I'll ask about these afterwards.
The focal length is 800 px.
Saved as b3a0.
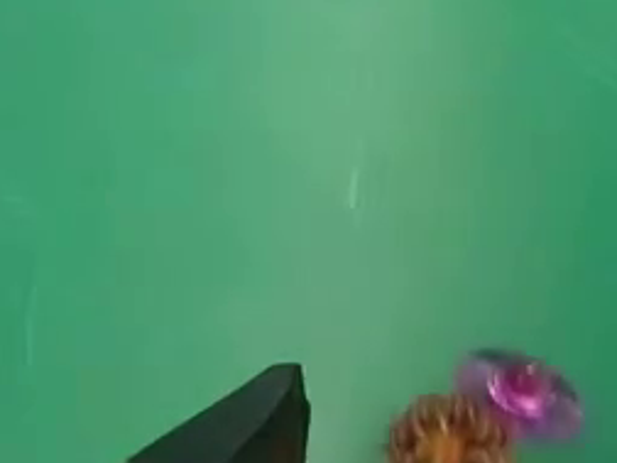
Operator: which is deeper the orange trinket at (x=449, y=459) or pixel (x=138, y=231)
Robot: Pixel (x=138, y=231)
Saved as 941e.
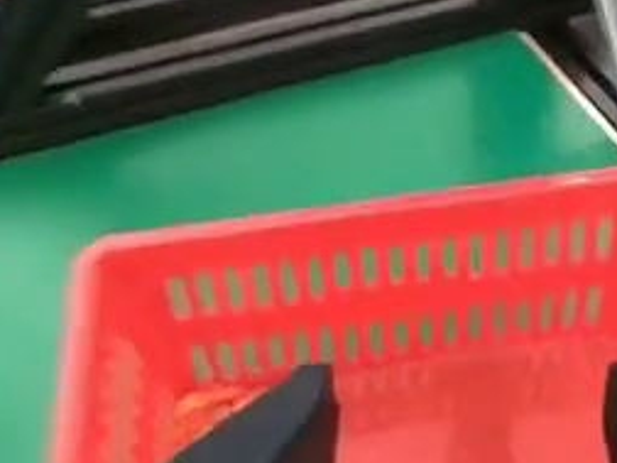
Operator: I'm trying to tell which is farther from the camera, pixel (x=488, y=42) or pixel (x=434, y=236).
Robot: Pixel (x=488, y=42)
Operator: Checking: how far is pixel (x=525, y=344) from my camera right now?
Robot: Approximately 20.8 cm
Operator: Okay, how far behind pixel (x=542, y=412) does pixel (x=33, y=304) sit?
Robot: Approximately 4.6 cm
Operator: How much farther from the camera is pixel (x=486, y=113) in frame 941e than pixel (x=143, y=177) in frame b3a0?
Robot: 11.6 cm
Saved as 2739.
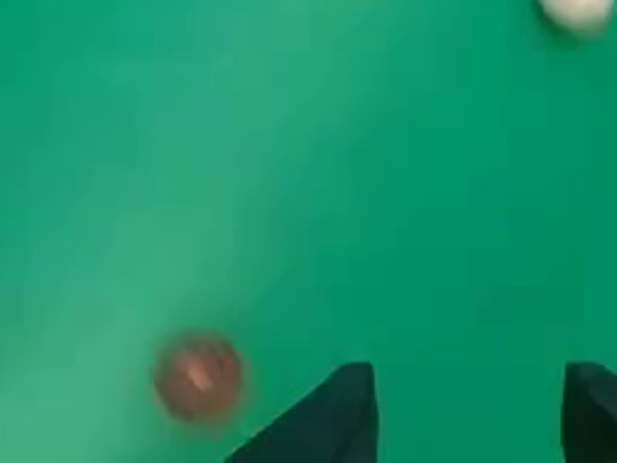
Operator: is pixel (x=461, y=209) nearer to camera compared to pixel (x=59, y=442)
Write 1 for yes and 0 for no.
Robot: 0
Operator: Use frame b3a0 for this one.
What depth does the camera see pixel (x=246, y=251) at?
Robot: Approximately 16.2 cm
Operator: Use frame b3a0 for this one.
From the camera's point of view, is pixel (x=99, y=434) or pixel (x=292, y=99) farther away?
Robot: Pixel (x=292, y=99)
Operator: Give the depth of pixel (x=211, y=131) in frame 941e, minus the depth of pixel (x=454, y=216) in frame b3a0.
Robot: 13.5 cm
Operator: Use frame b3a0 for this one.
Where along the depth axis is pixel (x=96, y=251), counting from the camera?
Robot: Approximately 16.8 cm
